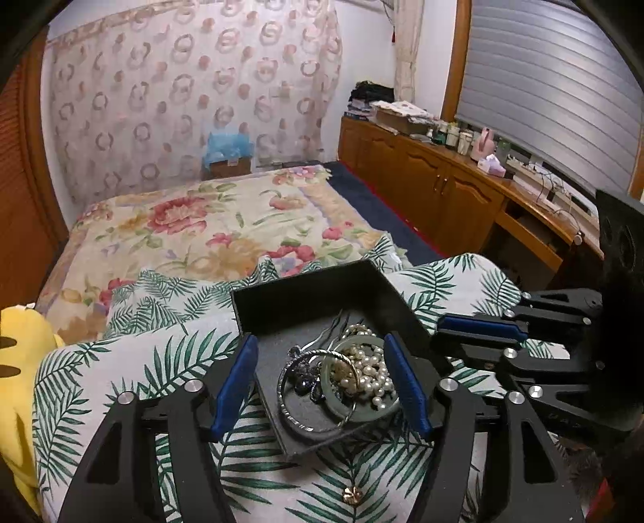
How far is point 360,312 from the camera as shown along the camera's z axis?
9.60 inches

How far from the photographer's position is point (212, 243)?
0.741 m

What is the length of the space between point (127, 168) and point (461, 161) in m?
2.243

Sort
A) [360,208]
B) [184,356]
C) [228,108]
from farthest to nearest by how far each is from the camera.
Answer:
[228,108] → [360,208] → [184,356]

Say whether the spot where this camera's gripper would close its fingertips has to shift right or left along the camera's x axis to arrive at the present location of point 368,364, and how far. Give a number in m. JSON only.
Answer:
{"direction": "right", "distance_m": 0.037}

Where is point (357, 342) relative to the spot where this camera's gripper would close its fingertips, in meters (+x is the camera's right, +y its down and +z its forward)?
(0.029, 0.021, 0.067)

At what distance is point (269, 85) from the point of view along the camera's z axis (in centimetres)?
142.1

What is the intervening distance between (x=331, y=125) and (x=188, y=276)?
1.862 m

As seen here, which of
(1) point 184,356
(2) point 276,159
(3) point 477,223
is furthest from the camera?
(2) point 276,159

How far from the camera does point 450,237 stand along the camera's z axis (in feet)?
4.233

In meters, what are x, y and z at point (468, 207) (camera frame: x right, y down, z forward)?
(0.783, -0.359, 1.128)

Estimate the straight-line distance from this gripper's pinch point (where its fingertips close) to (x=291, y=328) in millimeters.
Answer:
100

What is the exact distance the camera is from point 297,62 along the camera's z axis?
4.425 feet

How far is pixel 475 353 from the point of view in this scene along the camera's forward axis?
0.110 m

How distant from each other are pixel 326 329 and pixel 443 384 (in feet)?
0.531

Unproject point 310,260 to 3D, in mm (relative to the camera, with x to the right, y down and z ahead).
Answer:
(-33, -41, 712)

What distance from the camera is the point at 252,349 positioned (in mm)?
109

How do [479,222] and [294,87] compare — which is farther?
[294,87]

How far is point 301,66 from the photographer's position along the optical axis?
4.518 feet

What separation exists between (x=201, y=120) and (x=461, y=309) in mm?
1930

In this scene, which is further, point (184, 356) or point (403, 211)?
point (403, 211)

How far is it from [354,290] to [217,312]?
40.9cm

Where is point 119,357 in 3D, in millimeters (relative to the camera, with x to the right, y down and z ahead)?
(-198, 82, 171)

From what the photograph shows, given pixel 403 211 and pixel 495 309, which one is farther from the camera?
pixel 403 211

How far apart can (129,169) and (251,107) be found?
3.384 feet

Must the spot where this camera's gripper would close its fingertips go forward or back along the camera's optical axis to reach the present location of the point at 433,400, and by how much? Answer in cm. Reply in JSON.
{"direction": "back", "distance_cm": 6.0}

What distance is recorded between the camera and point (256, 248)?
2.447 feet
